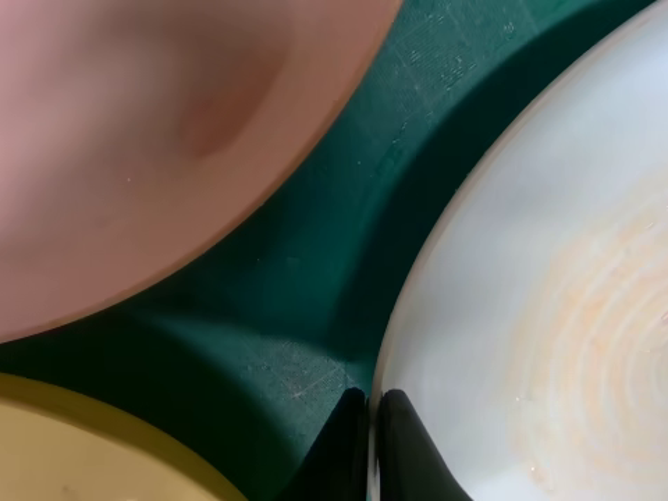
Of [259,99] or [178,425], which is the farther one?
[178,425]

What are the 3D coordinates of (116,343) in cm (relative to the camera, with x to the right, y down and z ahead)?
(-4.8, 2.1, 10.5)

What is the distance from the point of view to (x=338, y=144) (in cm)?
9.3

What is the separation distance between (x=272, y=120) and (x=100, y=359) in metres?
0.066

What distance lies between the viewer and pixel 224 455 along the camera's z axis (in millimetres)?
117

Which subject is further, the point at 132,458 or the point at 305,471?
the point at 132,458

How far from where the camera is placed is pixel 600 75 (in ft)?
0.283

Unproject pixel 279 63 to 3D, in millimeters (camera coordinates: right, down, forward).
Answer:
(-10, -35, 86)

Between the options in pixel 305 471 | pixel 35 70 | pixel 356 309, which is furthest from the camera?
pixel 356 309

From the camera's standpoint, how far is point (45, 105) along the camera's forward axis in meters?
0.086

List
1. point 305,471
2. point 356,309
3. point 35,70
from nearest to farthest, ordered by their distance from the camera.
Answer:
point 305,471 < point 35,70 < point 356,309

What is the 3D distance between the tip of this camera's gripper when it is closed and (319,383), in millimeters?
20

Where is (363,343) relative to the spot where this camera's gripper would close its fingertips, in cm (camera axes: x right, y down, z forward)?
(0.0, -1.2, 1.3)

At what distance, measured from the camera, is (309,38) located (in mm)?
85

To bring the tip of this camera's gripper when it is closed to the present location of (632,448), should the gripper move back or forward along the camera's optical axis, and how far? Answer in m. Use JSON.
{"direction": "forward", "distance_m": 0.023}

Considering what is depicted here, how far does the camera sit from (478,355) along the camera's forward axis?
4.12 inches

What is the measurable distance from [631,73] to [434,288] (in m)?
0.060

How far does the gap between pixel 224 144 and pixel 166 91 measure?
0.014 metres

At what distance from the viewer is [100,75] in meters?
0.086

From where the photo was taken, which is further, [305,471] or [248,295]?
[248,295]

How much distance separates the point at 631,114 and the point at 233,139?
81mm

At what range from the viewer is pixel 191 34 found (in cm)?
8.4

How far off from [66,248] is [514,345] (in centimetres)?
9.8

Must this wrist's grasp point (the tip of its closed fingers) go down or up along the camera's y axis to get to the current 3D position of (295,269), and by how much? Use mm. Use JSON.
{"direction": "up", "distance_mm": 30}

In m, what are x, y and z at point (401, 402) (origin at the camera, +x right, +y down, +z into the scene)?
(0.013, 0.029, 0.084)

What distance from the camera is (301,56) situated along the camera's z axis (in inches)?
3.36

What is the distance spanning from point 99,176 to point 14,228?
0.019 meters
